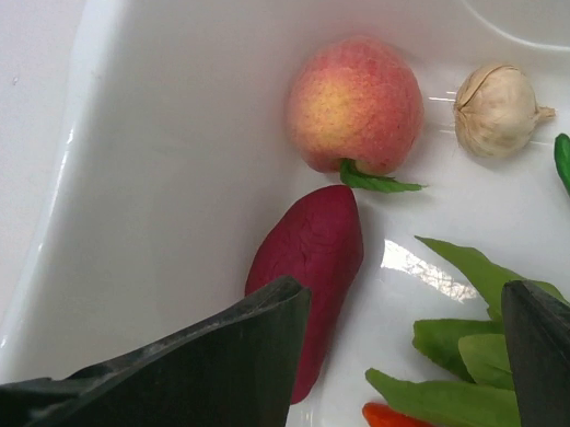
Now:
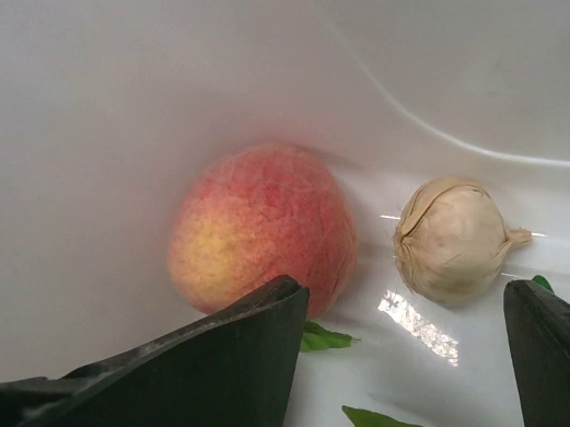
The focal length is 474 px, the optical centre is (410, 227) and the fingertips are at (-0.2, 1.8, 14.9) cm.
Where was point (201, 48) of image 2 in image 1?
out of view
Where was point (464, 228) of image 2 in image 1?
[510, 94]
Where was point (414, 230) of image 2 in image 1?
[470, 101]
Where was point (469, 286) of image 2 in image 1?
[511, 141]
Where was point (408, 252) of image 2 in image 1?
[465, 117]
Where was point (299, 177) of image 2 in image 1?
[387, 58]
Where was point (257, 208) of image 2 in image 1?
[363, 76]
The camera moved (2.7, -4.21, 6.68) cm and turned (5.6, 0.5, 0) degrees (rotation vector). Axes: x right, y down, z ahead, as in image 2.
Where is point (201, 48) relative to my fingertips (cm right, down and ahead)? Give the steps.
Same point in image 1: out of view, so can't triangulate
Depth by eye ≈ 14.2 cm
Right of the camera = (x - centre x) × depth / focal length = (201 - 410) × 14.2 / 474 = -6.3 cm
Down from the camera = (y - centre y) × depth / focal length = (48 - 227) × 14.2 / 474 = -5.4 cm
From the fingertips = (right, down, depth) - fingertips = (-6.3, -5.4, 14.2) - (-0.2, 1.8, 14.9) = (-6.1, -7.2, -0.7) cm
Between the fingers? no
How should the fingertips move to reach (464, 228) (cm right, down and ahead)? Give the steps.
Same point in image 1: (510, 94)
Lens distortion: small
Without the rotation = (510, 94) rotated by (-5.6, -0.5, 0) degrees = (504, 143)
Shift in y = 143 - 228 = -85 px
Pixels from centre = 143 - 227 = -84 px
Depth = (focal length × move down - pixels from centre × move ahead) / shift = (474 × (-4.21) - (-84) × 6.68) / (-85) = (-1995.54 - (-561.12)) / (-85) = -1434.42 / (-85) = 16.9 cm
Right of the camera = (x - centre x) × depth / focal length = (464 - 410) × 16.9 / 474 = 1.9 cm
Down from the camera = (y - centre y) × depth / focal length = (228 - 227) × 16.9 / 474 = 0.0 cm
From the fingertips = (right, down, depth) - fingertips = (1.9, 0.0, 16.9) - (-0.2, 1.8, 14.9) = (2.1, -1.8, 2.0) cm
Between the fingers? no
